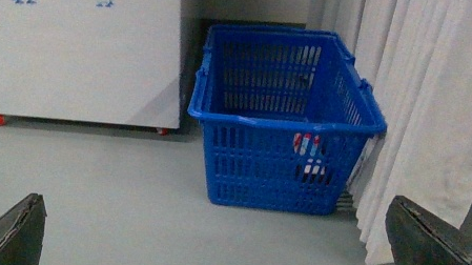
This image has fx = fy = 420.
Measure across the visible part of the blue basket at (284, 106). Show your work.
True size ≈ 32.5 cm
Edges: (189, 109), (384, 129)
Apparent size = √((384 - 189)² + (129 - 109)²) = 196 px
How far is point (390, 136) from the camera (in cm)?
67.7
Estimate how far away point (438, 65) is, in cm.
55.3
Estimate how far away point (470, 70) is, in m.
0.537
